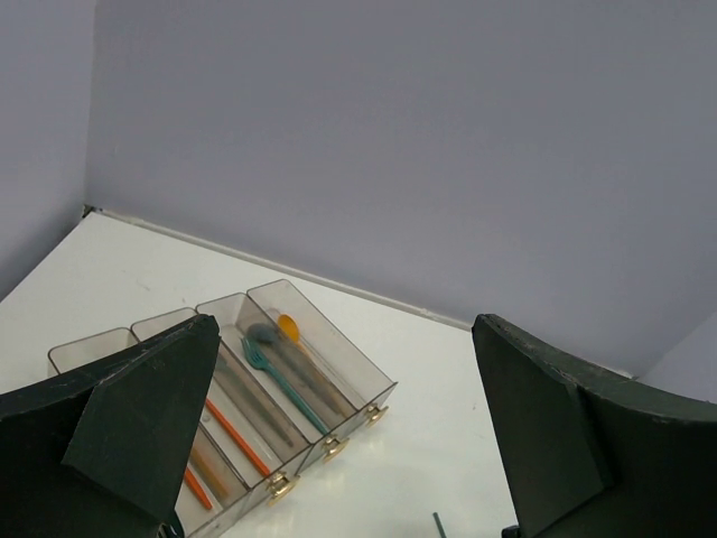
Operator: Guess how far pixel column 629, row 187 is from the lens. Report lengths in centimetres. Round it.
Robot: 72 cm from the camera.
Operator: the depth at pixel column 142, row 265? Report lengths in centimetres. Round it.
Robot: The camera is 63 cm from pixel column 142, row 265.
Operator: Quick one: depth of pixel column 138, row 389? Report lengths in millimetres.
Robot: Looks like 99 mm.
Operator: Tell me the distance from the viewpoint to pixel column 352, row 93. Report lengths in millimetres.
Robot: 618 mm from the camera.
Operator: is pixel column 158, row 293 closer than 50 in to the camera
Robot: Yes
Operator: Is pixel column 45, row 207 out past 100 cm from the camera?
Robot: No
